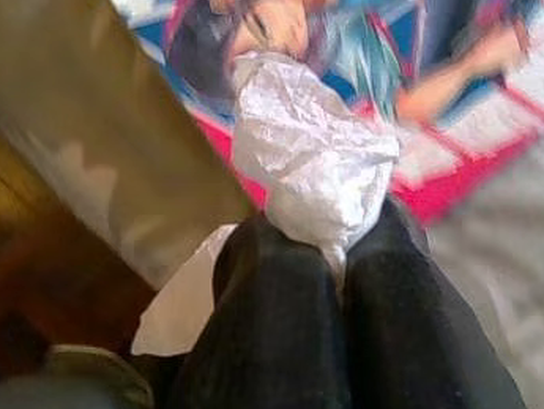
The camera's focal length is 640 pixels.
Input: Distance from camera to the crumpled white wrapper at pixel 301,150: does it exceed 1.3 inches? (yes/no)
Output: Yes.
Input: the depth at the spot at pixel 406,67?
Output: 22.1 centimetres.
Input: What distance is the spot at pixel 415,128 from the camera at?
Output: 22.1 centimetres.
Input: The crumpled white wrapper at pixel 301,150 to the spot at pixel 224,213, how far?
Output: 17.1 centimetres.
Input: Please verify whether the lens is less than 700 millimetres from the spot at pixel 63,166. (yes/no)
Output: Yes.
